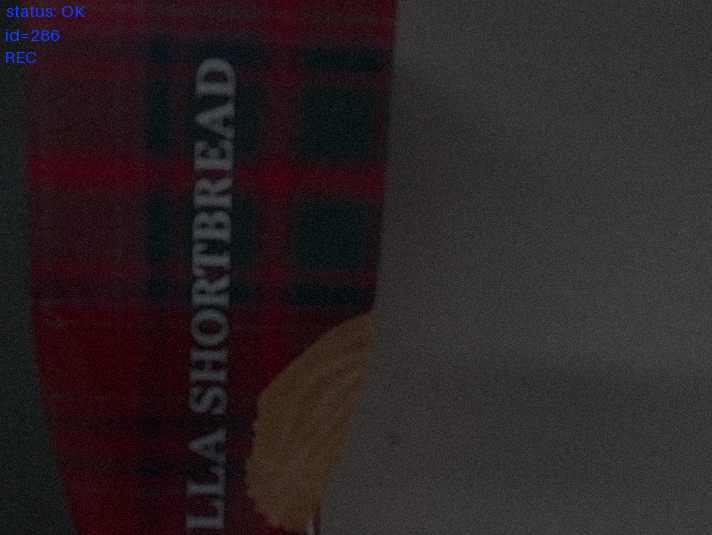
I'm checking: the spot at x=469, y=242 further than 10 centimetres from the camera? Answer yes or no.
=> yes
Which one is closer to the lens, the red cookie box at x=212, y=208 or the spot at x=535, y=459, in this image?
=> the red cookie box at x=212, y=208
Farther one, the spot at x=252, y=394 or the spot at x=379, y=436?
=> the spot at x=379, y=436
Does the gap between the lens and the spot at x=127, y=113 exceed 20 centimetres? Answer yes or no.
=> no
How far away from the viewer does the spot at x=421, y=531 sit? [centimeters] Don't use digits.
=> twenty-two centimetres
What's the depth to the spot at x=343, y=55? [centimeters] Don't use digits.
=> eight centimetres
